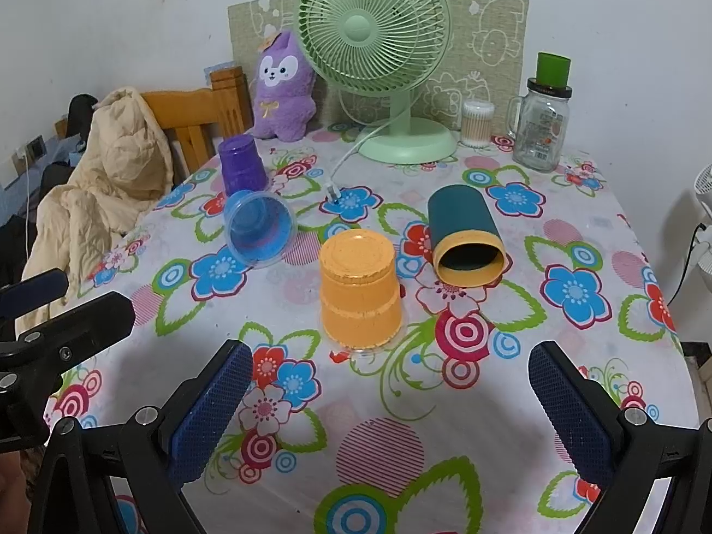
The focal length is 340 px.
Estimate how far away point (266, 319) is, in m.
0.287
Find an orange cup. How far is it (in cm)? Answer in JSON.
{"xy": [360, 295], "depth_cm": 22.7}
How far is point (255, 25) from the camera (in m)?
0.545
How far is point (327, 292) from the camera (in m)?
0.234
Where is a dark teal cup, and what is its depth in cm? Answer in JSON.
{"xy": [464, 232], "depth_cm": 28.6}
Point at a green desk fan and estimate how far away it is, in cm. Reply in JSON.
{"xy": [377, 54], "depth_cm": 37.3}
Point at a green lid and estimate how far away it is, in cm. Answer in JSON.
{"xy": [553, 70], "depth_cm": 39.9}
